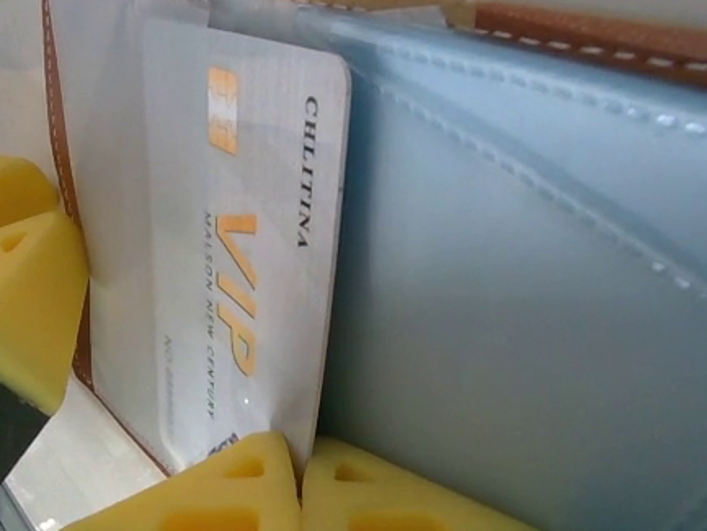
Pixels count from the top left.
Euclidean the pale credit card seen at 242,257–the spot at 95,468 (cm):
12
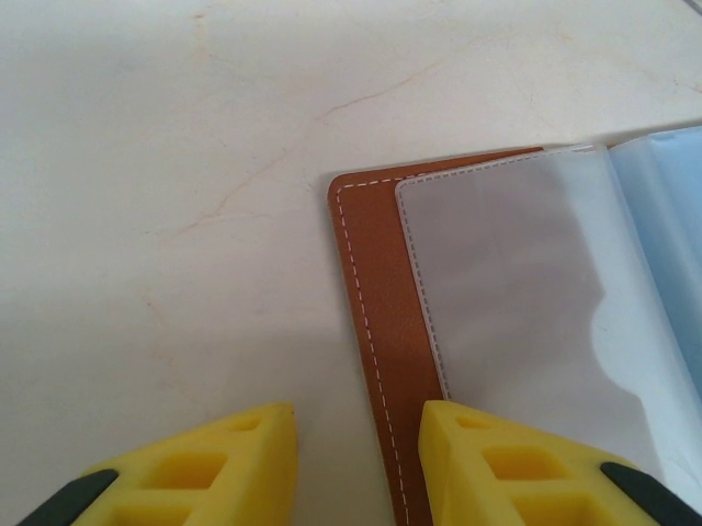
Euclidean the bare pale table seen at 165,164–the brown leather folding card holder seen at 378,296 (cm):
6
